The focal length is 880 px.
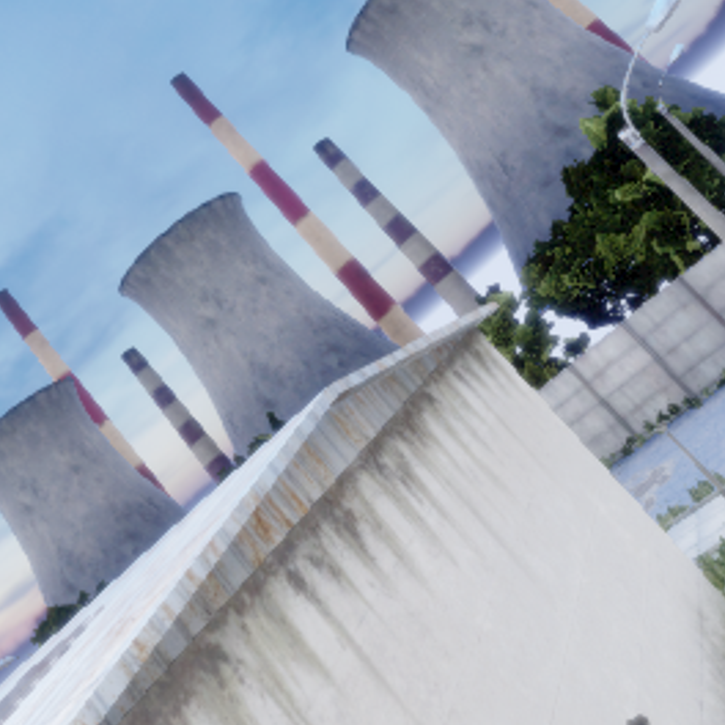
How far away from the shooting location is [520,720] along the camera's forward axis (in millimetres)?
12474

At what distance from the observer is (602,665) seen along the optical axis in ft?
49.0

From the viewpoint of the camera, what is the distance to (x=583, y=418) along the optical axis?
3769cm

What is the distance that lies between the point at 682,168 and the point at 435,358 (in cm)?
2561

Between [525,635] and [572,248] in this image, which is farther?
[572,248]

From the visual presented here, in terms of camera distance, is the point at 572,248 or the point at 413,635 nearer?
the point at 413,635

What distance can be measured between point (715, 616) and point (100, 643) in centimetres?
1384

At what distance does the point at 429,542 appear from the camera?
13.5 meters

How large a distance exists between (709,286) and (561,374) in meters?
6.61

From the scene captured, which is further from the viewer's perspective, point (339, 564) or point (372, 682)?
point (339, 564)

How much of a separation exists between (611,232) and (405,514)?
29.5 metres

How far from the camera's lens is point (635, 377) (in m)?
36.5

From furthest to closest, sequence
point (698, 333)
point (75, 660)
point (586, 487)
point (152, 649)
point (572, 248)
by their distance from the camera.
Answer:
point (572, 248)
point (698, 333)
point (586, 487)
point (75, 660)
point (152, 649)

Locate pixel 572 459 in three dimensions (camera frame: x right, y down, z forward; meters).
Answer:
(4.22, 1.78, 19.49)

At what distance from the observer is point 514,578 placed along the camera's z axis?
48.1 feet

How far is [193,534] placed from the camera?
11120 mm

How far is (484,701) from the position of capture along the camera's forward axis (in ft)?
39.9

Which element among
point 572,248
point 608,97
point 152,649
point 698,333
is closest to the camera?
point 152,649

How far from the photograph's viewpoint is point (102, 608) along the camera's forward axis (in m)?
12.7

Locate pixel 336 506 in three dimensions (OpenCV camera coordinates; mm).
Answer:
(-406, 1788, 12362)

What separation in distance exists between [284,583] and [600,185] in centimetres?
3307

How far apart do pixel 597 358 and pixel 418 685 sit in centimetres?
2710

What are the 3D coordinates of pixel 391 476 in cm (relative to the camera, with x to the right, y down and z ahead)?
(36, 156, 1386)
